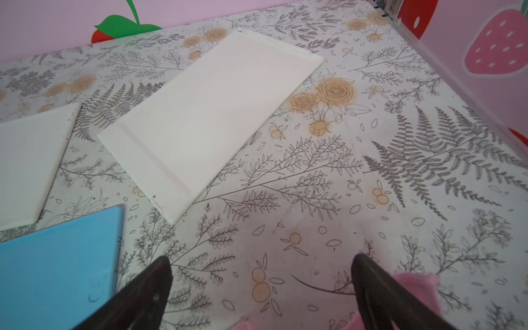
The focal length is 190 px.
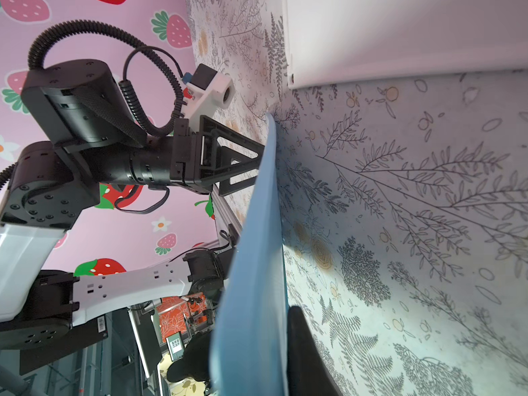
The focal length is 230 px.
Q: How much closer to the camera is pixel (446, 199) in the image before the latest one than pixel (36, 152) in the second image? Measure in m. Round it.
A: 0.08
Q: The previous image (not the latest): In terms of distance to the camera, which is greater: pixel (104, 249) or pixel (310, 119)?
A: pixel (310, 119)
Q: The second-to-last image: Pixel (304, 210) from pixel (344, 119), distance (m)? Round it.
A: 0.11
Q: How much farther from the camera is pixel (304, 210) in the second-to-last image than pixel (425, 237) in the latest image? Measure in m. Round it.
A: 0.04
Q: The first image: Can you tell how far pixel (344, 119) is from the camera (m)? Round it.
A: 0.20
